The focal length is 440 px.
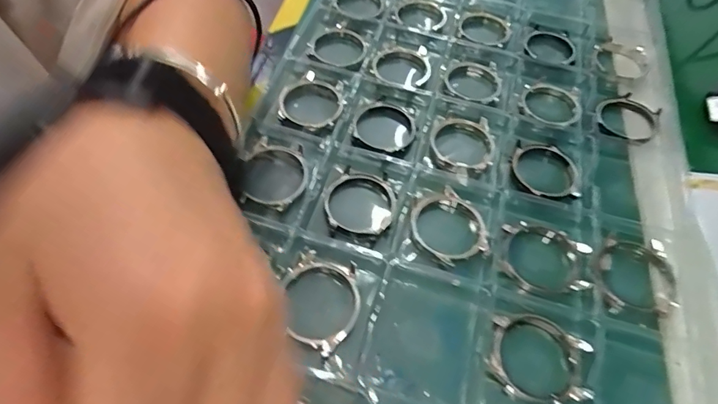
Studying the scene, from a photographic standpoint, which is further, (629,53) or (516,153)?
(629,53)

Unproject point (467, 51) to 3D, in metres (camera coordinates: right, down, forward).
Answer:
(0.092, -0.128, 0.376)

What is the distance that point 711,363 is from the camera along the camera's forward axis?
245 mm

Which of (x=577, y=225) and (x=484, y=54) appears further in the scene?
(x=484, y=54)

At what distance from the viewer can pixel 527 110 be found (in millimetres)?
346

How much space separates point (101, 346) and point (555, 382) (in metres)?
0.226

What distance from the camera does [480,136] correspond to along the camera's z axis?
331 millimetres

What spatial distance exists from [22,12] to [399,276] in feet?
0.786

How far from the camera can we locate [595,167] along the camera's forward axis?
1.065ft

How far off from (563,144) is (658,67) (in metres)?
0.142

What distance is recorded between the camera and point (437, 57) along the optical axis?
15.01 inches

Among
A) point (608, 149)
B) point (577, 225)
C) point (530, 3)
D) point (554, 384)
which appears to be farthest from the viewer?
point (530, 3)

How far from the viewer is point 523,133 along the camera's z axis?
1.099 feet

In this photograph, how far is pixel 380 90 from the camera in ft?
1.153

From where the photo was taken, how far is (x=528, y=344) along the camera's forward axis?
0.248 metres

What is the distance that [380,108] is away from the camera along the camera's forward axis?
33.9 centimetres

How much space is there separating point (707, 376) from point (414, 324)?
0.529 ft

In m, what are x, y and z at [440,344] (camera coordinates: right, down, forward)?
(0.045, 0.079, 0.246)

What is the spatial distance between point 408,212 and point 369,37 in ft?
0.606

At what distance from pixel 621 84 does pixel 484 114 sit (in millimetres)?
133

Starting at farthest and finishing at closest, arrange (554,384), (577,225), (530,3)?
(530,3)
(577,225)
(554,384)

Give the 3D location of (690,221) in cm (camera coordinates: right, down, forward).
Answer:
(22.8, 1.3, 30.5)

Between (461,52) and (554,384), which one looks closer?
(554,384)
